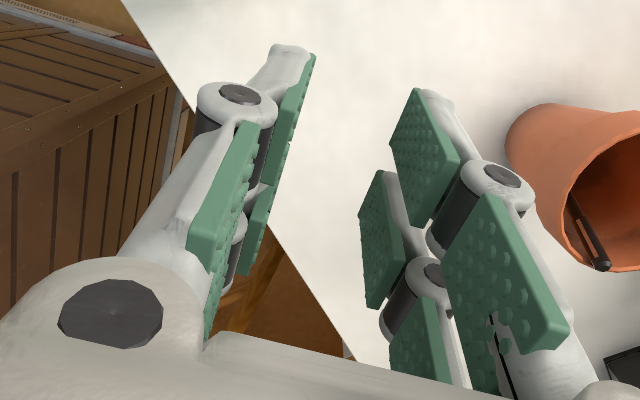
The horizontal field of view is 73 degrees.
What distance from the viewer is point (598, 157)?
355 mm

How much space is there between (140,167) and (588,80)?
0.732 m

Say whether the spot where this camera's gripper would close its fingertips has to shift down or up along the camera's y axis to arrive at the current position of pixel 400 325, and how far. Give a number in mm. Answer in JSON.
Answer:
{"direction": "down", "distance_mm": 41}

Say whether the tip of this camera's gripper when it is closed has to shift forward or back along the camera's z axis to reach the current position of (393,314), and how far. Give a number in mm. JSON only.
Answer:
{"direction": "back", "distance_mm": 17}

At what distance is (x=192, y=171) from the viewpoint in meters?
0.067

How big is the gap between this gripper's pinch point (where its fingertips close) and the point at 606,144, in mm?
199

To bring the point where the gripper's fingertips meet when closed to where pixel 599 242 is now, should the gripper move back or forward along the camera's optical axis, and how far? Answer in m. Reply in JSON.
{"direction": "forward", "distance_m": 0.153}

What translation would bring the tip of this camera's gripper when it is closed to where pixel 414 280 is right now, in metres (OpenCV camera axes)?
(0.017, 0.029, -0.024)

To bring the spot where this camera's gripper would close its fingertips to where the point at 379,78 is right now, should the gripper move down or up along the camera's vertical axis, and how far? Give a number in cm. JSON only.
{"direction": "up", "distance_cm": 9.1}

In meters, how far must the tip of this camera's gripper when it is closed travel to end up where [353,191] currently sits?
0.275

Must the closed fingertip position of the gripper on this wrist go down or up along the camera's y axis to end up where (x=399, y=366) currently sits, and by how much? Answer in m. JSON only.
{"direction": "down", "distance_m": 0.048}

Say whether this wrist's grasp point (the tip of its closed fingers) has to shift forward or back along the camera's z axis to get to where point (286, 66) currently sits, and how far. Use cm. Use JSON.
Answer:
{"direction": "back", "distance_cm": 2.0}

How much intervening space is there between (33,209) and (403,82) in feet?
1.380

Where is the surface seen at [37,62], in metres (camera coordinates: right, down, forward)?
(-0.426, -0.207, 0.657)

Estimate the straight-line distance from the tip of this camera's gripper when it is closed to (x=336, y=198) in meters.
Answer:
0.278

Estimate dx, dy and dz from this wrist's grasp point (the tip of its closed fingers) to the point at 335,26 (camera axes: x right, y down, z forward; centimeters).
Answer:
(0.7, -12.8, 21.5)

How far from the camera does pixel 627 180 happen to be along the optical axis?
0.326 meters

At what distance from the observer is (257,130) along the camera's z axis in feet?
0.255

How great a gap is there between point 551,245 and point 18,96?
0.621 meters

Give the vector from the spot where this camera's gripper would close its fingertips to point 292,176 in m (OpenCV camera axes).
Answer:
(-0.030, -0.012, 0.268)
